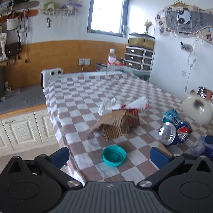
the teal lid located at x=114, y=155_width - 52 millimeters
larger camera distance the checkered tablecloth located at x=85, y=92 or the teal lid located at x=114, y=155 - the checkered tablecloth
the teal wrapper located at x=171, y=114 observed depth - 370 millimeters
